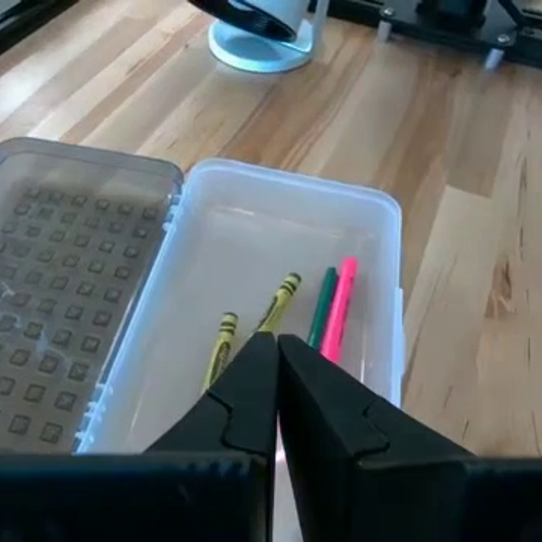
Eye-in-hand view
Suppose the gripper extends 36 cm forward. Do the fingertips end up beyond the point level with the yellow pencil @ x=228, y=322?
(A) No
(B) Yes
(B) Yes
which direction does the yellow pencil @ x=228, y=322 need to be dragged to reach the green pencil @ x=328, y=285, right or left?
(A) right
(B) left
(A) right
